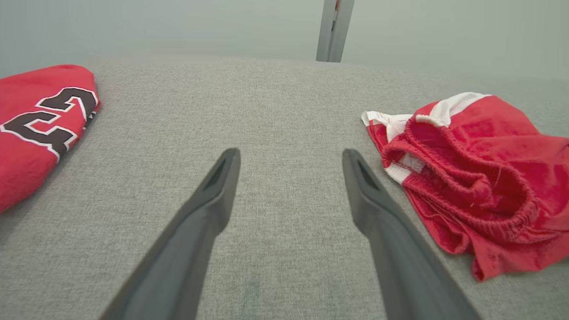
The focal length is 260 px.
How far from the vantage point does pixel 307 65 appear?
0.391m

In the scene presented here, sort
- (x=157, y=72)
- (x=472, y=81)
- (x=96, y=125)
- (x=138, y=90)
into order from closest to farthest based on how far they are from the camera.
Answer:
1. (x=96, y=125)
2. (x=138, y=90)
3. (x=157, y=72)
4. (x=472, y=81)

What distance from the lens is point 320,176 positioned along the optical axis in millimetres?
215

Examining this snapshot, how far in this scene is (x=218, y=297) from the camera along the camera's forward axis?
15.1cm

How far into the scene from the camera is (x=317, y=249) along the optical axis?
0.569ft

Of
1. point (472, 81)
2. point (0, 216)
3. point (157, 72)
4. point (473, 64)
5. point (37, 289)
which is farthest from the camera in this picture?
point (473, 64)

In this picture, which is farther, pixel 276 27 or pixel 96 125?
pixel 276 27

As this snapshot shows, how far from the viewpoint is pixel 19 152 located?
6.87 inches

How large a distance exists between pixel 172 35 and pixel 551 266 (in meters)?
0.766

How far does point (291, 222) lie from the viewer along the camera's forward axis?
7.27 inches

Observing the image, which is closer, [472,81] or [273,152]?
[273,152]

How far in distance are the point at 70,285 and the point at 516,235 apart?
0.272 meters

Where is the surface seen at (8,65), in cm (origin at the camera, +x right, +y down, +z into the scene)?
(-74.1, -25.1, 62.2)

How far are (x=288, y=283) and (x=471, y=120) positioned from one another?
0.206 meters

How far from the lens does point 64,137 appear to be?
20.6 centimetres

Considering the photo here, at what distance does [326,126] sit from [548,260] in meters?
0.193

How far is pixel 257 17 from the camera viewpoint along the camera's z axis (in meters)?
0.617

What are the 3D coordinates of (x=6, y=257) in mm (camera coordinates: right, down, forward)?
(-174, 62, 151)

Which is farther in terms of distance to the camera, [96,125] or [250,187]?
[96,125]

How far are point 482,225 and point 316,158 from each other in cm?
12.7

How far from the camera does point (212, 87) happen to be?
30.9 cm

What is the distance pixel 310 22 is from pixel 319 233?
61.6 cm

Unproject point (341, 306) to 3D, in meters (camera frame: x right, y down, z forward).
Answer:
(0.034, 0.086, 0.154)
